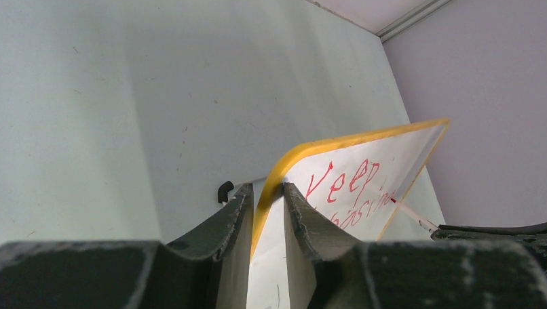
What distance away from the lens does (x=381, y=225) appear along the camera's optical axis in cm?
37.4

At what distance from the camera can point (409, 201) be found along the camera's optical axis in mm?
603

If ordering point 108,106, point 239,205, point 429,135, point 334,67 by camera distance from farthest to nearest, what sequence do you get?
1. point 334,67
2. point 429,135
3. point 108,106
4. point 239,205

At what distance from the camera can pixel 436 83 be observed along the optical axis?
737 mm

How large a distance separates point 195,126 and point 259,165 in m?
0.092

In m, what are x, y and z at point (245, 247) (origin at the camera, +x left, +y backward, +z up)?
(0.010, -0.105, -0.033)

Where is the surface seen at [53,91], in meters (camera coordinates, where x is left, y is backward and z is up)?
(0.181, -0.237, 0.052)

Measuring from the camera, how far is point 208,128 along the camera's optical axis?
0.327 meters

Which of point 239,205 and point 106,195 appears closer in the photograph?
point 239,205

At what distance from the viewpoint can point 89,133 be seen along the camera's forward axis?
0.803ft

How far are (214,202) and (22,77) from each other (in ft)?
0.631

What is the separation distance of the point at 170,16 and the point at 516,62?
0.698 m

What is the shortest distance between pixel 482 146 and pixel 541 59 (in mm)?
201

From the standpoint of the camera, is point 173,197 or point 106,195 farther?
point 173,197

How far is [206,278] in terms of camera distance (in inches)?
1.95

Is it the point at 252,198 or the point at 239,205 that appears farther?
the point at 252,198

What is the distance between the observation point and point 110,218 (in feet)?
0.773

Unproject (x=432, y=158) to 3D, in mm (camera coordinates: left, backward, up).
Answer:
(-407, -746, -10)

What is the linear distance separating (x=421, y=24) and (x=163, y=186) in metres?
0.780

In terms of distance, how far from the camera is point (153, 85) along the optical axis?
299 mm

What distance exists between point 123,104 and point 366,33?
0.646m

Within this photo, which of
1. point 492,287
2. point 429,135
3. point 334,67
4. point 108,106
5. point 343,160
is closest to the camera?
point 492,287

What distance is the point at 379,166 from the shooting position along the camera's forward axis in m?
0.244
